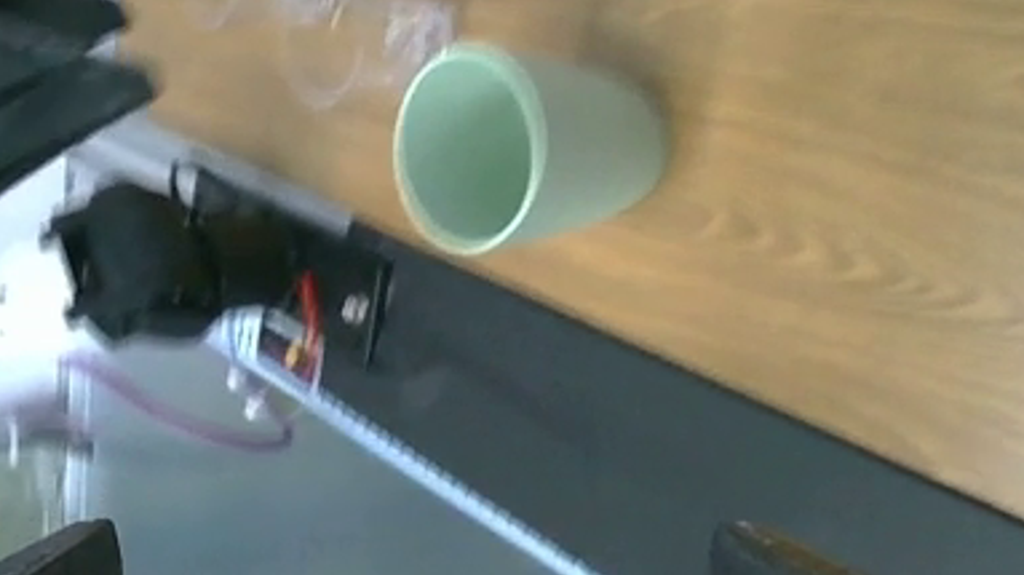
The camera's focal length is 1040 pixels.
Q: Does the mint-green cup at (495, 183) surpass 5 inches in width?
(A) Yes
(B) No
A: B
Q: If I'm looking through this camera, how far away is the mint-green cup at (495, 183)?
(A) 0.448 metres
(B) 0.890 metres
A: A
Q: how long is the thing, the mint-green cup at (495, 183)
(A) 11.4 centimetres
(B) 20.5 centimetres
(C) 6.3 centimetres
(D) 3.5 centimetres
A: A
